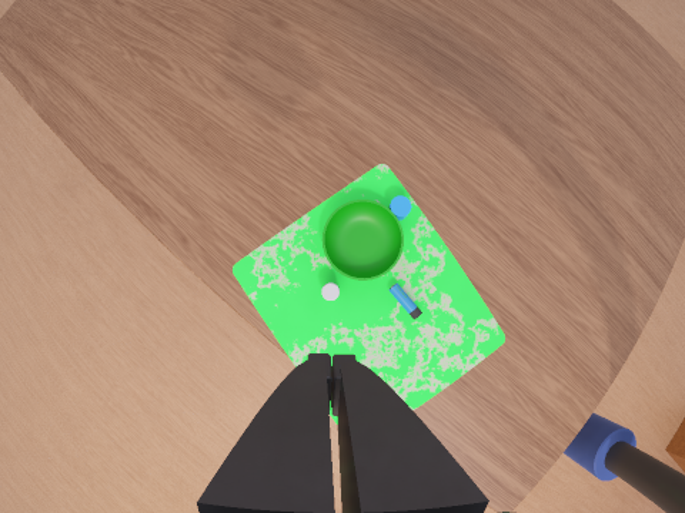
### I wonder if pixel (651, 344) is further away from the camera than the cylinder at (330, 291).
Yes.

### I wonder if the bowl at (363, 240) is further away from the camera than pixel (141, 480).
No.

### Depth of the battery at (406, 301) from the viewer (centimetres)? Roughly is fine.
About 48 centimetres from the camera.

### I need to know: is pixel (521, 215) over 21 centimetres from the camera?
Yes.

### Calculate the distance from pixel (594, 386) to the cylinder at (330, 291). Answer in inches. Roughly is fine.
Around 17 inches.

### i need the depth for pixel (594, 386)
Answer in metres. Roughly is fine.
The camera is 0.48 metres from pixel (594, 386).

